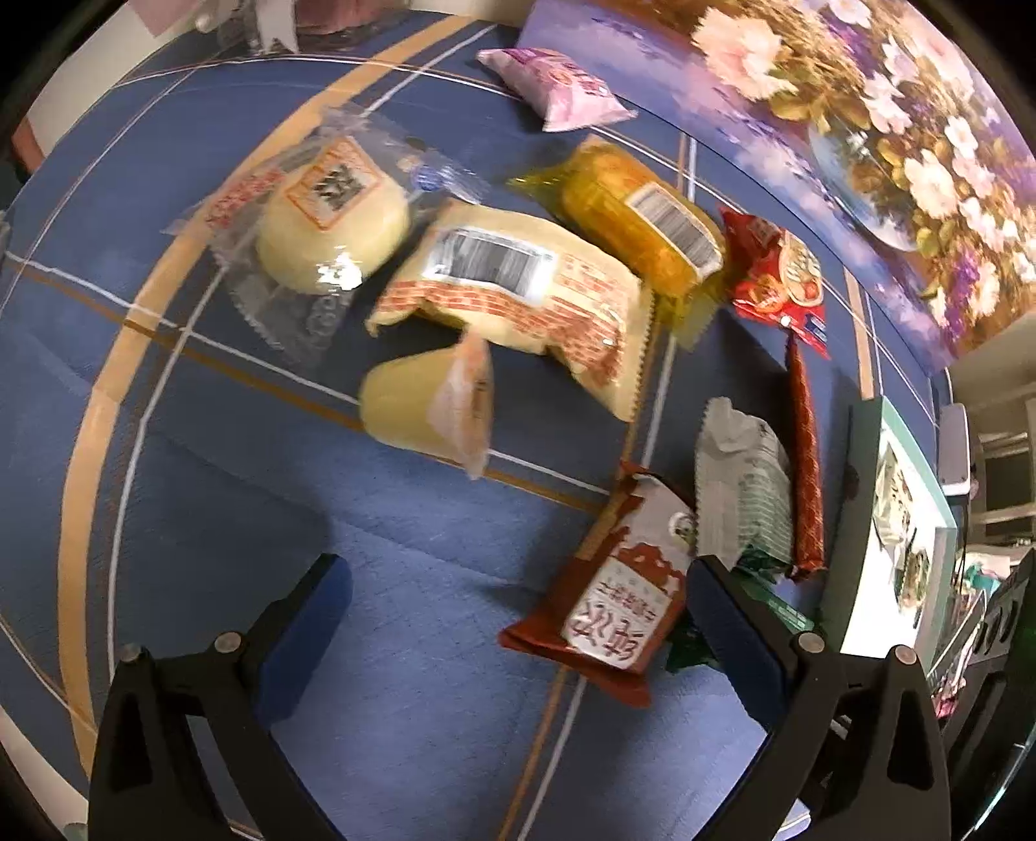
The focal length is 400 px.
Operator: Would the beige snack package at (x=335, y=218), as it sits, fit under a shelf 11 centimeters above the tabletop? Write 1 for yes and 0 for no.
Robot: 1
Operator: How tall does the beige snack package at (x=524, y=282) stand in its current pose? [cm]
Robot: About 4.3 centimeters
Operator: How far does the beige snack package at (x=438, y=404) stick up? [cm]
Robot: About 4.3 centimeters
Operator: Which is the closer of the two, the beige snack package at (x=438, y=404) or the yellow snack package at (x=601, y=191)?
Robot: The beige snack package
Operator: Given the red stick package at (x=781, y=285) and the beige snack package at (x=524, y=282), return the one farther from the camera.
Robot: The red stick package
